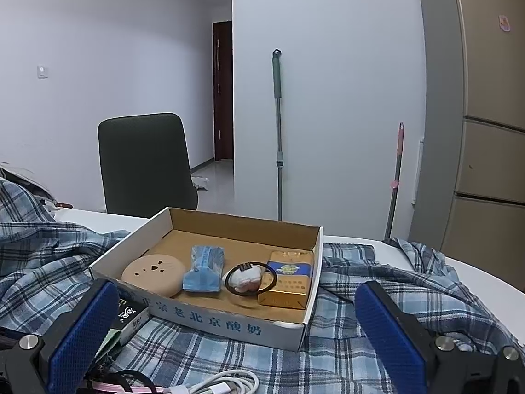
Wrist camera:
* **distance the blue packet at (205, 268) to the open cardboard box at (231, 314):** 8.2 cm
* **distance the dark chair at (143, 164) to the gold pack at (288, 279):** 92.6 cm
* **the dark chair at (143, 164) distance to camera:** 109.3 cm
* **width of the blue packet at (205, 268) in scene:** 3.7 cm
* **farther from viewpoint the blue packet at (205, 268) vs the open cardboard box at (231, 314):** the blue packet
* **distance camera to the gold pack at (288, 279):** 30.4 cm
